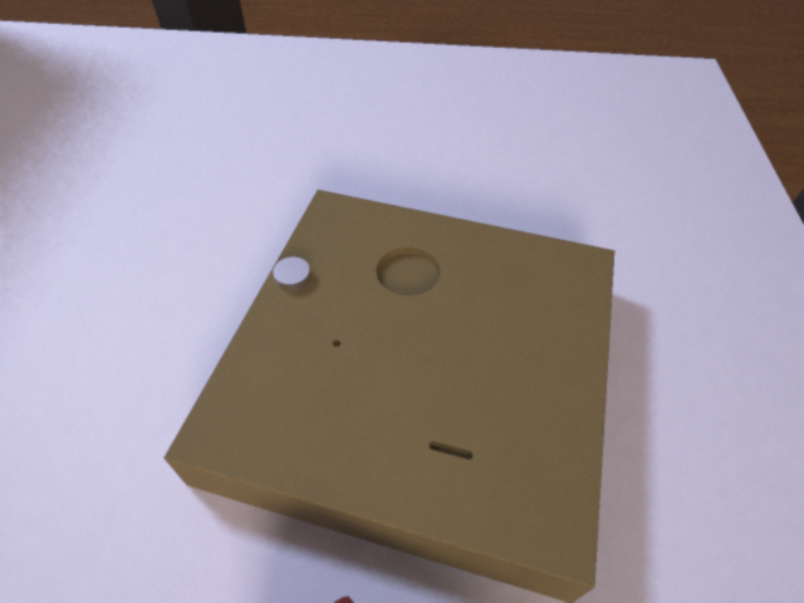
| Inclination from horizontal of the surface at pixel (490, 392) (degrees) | 0 |
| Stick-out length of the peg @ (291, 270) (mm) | 8 |
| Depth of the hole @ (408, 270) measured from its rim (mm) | 6 |
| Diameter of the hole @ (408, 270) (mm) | 42 |
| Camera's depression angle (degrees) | 52 |
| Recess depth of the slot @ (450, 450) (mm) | 5 |
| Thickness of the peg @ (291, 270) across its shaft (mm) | 23 |
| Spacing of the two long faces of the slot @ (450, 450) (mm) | 5 |
